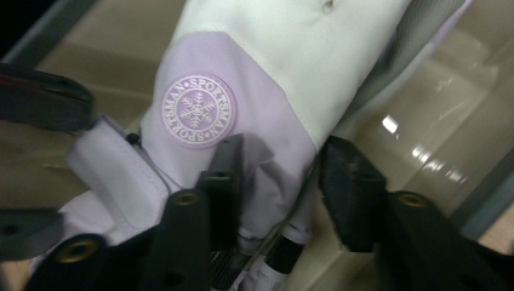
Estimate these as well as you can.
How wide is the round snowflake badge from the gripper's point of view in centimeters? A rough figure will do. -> 3 centimetres
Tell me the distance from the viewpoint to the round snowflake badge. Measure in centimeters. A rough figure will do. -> 11 centimetres
